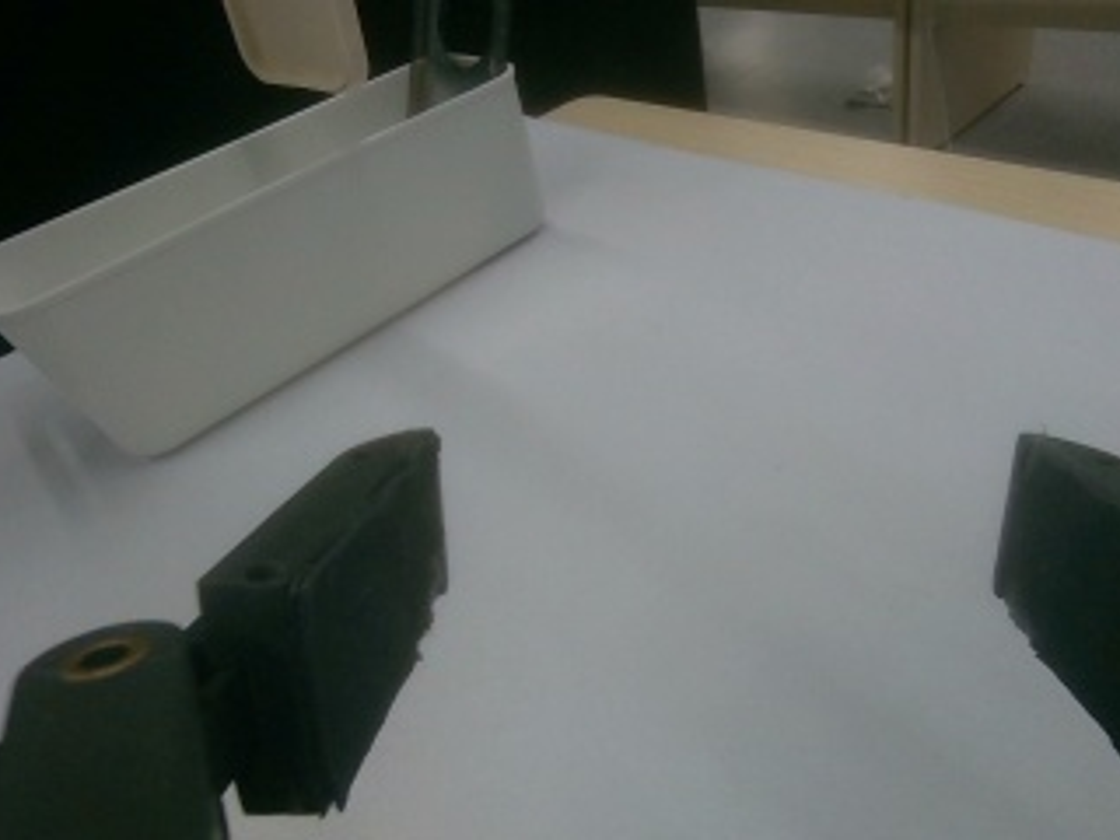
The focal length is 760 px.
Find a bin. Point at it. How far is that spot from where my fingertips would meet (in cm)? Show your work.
Where the fingertips would meet: pixel (713, 465), depth: about 11.2 cm
Bin: pixel (264, 246), depth: about 35.7 cm
Ahead = object depth - fingertip depth = 35.7 - 11.2 = 24.5 cm
Right of the fingertips: about -19.2 cm
Down from the fingertips: about -8.8 cm
Distance = sqrt(ahead^2 + right^2 + down^2) = sqrt(24.5^2 + (-19.2)^2 + (-8.8)^2) = 32.3 cm
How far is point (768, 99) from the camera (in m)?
2.33
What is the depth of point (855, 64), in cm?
240.6
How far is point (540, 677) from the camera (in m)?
0.24
